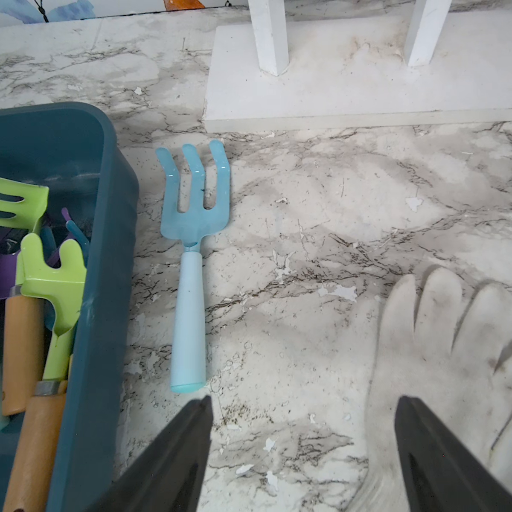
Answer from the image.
Q1. Is the gripper's horizontal pixel coordinate smaller or larger than the blue hand fork located at (191, 248)'s, when x is measured from the left edge of the camera image? Format: JSON
A1. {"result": "larger"}

Q2. If image x increased to the left instead, would the x of the white glove located at (461, 346) minus the x of the blue hand fork located at (191, 248) be negative or positive? Format: JSON
A2. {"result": "negative"}

Q3. Suppose the image is a map with north at the bottom. Is the white glove located at (461, 346) north of the blue hand fork located at (191, 248)? Format: JSON
A3. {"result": "yes"}

